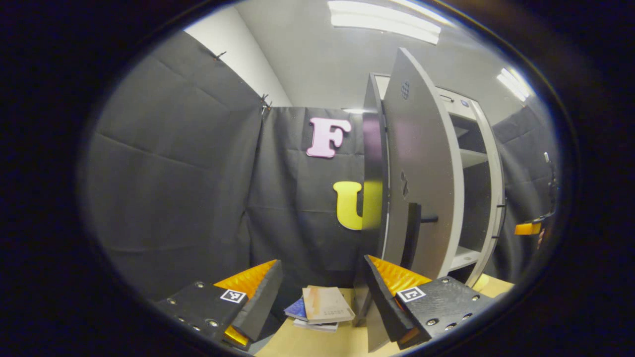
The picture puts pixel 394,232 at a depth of 0.286 meters.
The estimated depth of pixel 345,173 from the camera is 0.887 meters.
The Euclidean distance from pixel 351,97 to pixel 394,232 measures 2.427 meters.
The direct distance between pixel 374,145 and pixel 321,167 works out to 0.466 meters.
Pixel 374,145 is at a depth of 0.448 meters.
